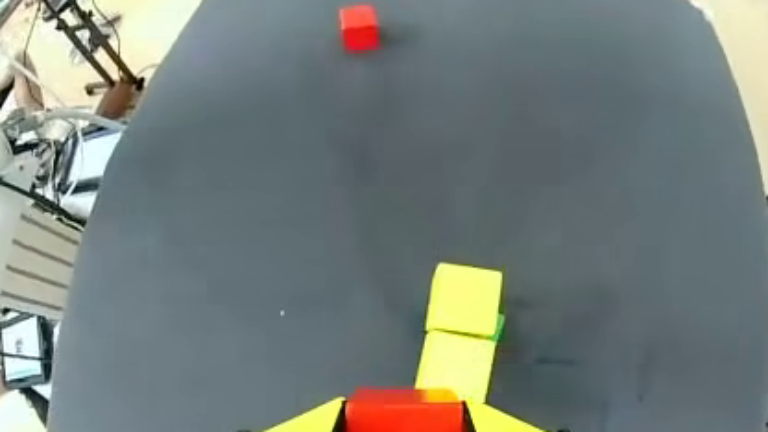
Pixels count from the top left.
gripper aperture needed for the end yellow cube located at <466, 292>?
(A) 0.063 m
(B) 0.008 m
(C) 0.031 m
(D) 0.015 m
C
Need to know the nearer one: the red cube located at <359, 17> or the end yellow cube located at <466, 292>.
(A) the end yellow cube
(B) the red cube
A
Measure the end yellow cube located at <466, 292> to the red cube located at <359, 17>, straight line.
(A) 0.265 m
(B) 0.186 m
A
